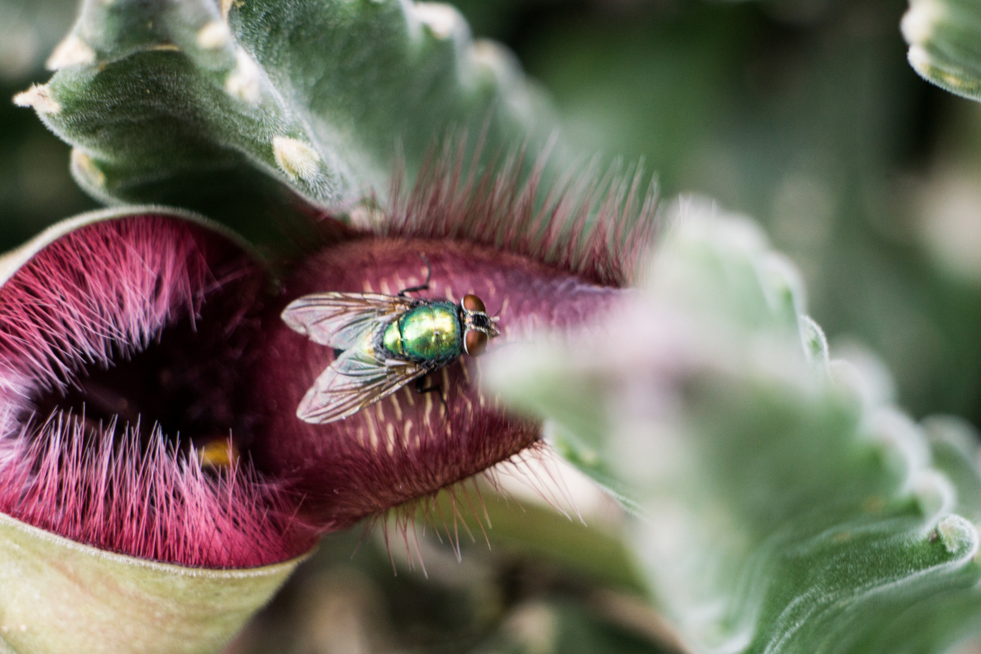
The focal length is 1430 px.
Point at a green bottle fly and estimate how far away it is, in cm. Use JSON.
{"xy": [426, 333], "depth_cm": 6.8}
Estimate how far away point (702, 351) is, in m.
0.051
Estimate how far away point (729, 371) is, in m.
0.051
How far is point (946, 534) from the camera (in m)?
0.064
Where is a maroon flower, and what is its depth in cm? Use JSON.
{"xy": [462, 262], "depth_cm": 7.2}
